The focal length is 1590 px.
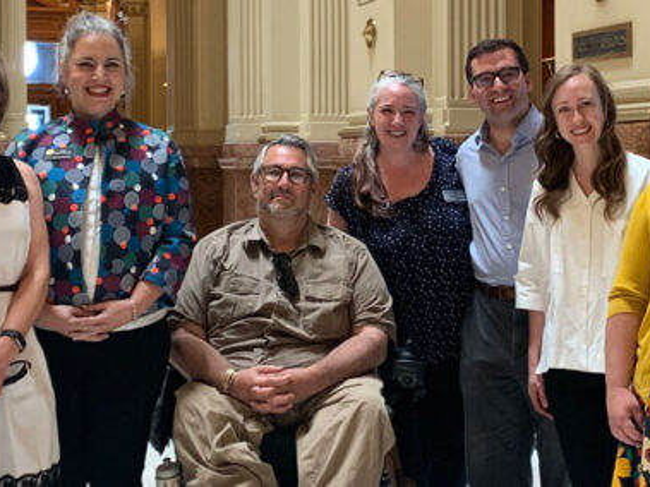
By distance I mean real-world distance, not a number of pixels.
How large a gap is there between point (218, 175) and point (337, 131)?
4.22m

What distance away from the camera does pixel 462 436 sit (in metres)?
4.71

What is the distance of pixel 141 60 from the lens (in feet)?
76.8

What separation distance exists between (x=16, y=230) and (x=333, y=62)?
7.47m

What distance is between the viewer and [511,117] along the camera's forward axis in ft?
14.5

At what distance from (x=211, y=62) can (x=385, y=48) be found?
21.5ft

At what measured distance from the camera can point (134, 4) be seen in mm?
22746

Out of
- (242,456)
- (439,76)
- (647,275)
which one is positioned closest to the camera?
(647,275)

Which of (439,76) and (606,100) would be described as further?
(439,76)

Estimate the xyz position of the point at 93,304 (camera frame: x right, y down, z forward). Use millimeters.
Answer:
(-568, 150, 3932)

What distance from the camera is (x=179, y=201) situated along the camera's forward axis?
4.08 metres

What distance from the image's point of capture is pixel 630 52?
21.8 ft

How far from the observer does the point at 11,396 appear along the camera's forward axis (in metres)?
3.58

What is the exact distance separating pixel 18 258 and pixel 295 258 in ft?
3.63

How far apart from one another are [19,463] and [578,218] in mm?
1463

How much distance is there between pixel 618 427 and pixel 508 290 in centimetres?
98

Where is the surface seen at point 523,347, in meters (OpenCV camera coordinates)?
(0.54, 0.28, 4.33)

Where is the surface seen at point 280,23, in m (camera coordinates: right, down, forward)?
(-0.34, -1.68, 12.17)

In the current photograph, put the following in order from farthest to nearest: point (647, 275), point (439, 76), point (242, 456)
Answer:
point (439, 76) > point (242, 456) > point (647, 275)

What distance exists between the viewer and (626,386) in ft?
11.3

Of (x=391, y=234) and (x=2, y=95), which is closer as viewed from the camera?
(x=2, y=95)

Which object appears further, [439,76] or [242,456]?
[439,76]

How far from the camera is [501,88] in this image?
435 centimetres
